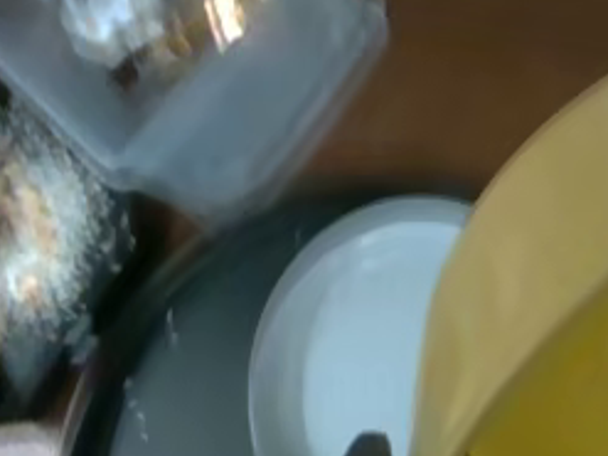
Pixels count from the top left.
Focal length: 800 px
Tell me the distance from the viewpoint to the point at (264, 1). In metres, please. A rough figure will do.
0.55 m
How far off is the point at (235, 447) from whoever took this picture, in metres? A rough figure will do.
0.49 m
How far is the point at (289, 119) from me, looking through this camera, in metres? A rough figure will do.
0.55 m
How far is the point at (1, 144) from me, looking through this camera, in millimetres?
692 mm
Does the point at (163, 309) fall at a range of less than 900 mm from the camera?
yes
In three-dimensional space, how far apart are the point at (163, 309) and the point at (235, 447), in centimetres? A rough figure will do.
11 cm
